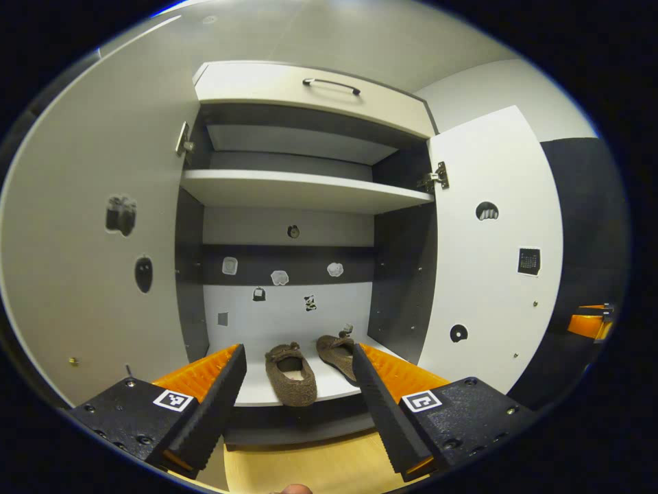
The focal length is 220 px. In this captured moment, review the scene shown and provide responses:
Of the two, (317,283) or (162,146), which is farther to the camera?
(317,283)

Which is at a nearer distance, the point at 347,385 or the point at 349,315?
the point at 347,385

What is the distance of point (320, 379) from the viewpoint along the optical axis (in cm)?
40.8

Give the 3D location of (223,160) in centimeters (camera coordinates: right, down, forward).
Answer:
(-27.3, -26.4, 49.5)

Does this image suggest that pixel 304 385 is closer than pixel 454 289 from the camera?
Yes

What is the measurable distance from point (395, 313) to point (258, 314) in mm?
372

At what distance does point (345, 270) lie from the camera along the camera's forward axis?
2.085 feet

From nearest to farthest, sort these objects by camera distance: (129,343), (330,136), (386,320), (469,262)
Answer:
1. (129,343)
2. (469,262)
3. (330,136)
4. (386,320)

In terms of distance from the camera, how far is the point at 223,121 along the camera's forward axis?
1.073 feet

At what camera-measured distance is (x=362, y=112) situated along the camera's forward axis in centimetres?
34.1

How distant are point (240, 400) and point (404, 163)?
0.705 metres

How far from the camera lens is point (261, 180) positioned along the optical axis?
0.319m

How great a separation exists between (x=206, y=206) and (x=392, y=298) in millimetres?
560

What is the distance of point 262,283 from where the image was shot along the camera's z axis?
0.554 m

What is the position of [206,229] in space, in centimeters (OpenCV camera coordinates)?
(-31.5, -5.3, 50.2)

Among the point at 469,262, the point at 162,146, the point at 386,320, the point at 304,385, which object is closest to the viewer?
the point at 162,146

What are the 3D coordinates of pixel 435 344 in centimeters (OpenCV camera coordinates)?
(23.0, 22.7, 38.0)

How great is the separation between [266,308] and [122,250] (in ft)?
1.565

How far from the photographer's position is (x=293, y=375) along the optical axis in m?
0.348

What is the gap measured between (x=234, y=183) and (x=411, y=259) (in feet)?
1.388

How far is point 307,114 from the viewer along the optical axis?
33.8cm

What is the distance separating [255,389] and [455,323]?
0.420m

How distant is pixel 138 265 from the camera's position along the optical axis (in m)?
0.147
